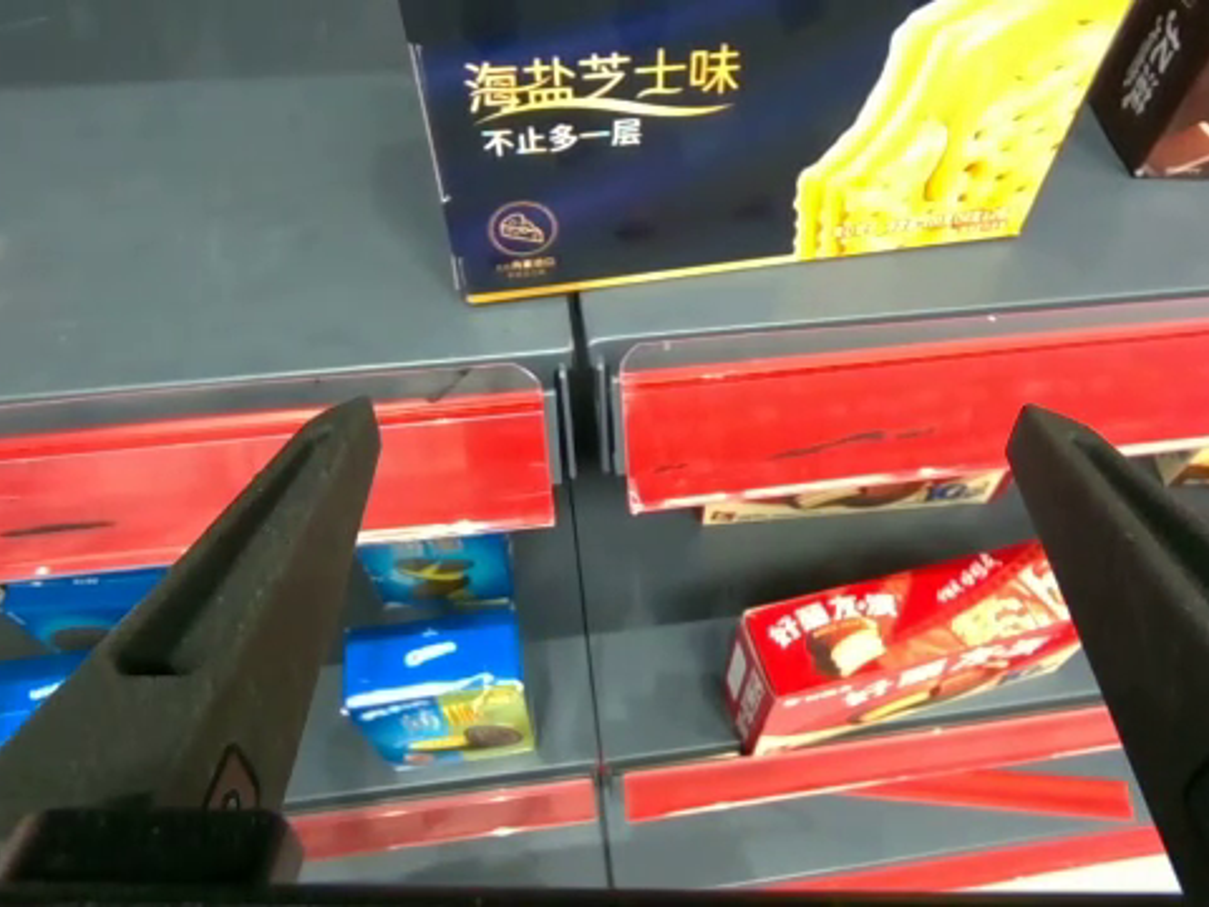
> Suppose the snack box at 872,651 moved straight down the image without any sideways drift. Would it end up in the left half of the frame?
No
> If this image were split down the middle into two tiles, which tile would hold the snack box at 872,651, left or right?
Right
